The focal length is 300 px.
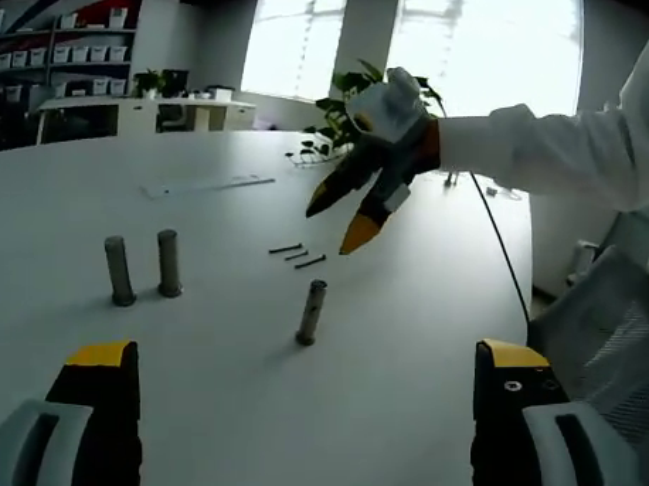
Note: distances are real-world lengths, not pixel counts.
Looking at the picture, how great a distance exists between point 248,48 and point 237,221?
13.935ft

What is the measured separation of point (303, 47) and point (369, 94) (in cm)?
349.8

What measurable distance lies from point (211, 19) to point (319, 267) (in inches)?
225.34

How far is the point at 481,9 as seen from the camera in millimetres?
1707

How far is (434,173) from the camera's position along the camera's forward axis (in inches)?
47.84

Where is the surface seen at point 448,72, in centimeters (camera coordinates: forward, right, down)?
(212.1, 110.4, -142.8)

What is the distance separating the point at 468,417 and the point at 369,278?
0.705ft

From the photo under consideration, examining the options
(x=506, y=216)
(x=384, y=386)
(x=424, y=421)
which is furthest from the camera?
(x=506, y=216)

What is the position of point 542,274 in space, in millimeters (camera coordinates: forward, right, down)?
(1974, 1783, 297)

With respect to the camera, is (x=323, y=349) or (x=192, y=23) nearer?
(x=323, y=349)

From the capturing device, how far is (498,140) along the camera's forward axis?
0.949 ft

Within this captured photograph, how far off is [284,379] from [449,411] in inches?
5.63

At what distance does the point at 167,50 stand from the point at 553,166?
226.83 inches

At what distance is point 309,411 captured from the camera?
0.643ft

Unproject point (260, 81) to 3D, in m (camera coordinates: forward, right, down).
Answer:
(3.593, -0.859, -2.199)

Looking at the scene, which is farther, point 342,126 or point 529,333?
point 342,126

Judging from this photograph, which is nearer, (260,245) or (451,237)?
(260,245)

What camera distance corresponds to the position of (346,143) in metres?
0.855

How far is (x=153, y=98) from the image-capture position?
2.635 m

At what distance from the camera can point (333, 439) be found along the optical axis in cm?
17.7

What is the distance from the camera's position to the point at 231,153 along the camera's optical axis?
80.9 cm

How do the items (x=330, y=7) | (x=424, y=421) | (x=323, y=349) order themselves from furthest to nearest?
(x=330, y=7)
(x=323, y=349)
(x=424, y=421)

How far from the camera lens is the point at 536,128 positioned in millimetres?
267
